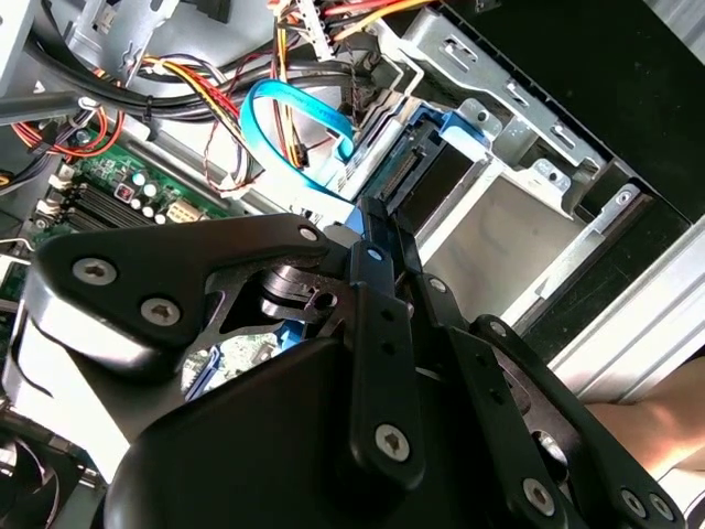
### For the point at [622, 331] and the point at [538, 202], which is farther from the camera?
the point at [622, 331]

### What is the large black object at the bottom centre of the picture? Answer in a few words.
A robot gripper

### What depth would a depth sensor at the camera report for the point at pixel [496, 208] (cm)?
27.3 cm

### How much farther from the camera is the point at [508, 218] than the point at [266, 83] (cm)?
7.6 cm

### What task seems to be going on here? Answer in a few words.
Working inside an open computer

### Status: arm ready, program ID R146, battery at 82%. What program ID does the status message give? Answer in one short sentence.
The program ID is R146.

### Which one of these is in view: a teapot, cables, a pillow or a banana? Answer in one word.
Cables

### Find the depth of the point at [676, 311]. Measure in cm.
37.4 cm

